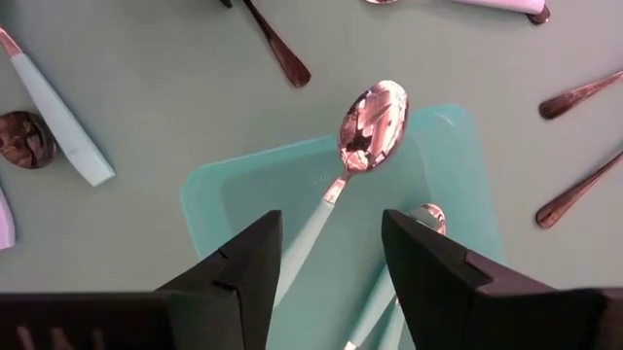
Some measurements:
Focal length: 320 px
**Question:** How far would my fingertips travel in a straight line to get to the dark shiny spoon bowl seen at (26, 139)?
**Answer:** Around 254 millimetres.

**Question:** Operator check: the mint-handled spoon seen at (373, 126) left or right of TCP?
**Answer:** Right.

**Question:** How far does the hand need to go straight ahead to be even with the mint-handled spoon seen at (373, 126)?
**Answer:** Around 89 millimetres.

